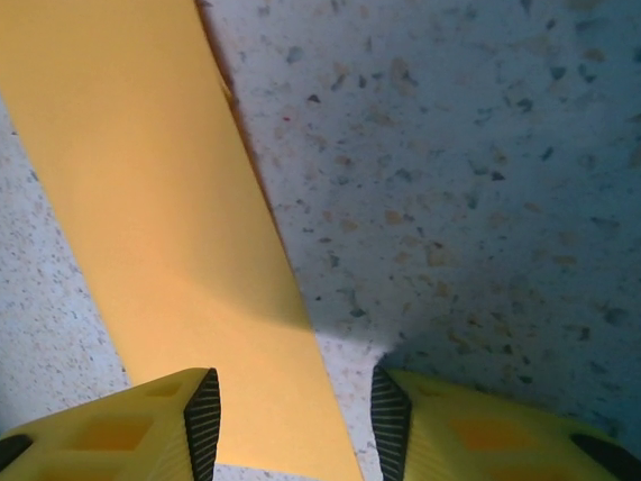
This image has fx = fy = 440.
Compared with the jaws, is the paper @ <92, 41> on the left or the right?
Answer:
Left, as far as I can tell.
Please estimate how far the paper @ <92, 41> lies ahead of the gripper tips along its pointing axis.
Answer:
Estimated 4.9 cm.
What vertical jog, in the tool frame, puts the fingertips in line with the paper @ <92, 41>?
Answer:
Move the gripper 6.5 cm up.
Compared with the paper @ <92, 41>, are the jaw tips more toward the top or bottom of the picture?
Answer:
The jaw tips are closer to the bottom edge than the paper @ <92, 41>.
